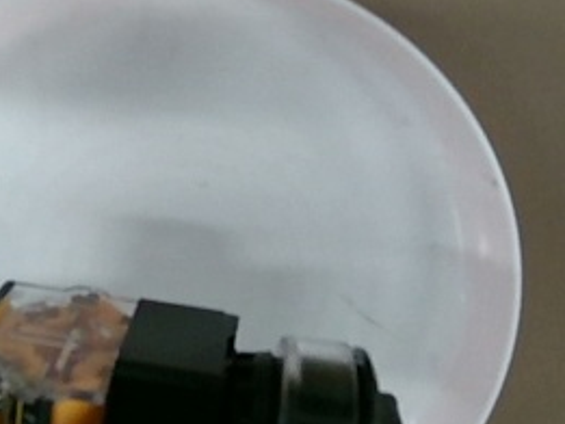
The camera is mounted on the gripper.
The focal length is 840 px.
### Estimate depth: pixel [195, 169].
225 mm.

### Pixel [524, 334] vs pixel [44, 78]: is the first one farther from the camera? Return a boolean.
True

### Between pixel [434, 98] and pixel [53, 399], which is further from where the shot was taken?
Pixel [434, 98].

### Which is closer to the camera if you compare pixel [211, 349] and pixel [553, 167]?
Pixel [211, 349].

